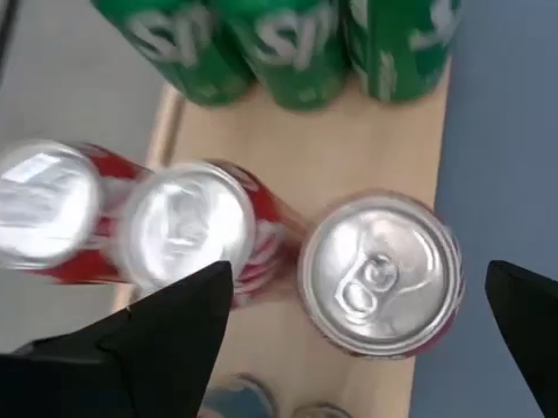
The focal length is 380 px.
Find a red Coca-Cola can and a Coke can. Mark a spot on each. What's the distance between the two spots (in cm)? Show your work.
Red Coca-Cola can: pixel (49, 193), depth: about 13.9 cm
Coke can: pixel (380, 265), depth: about 12.1 cm
Gap across the image: about 12.3 cm
Depth gap = 13.9 - 12.1 = 1.8 cm
Distance = sqrt(gap across the image^2 + depth gap^2) = sqrt(12.3^2 + 1.8^2) = 12.4 cm
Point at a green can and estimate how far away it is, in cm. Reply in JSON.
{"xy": [398, 29], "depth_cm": 18.1}
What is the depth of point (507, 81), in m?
0.298
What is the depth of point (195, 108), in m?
0.279
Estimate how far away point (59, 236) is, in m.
0.134
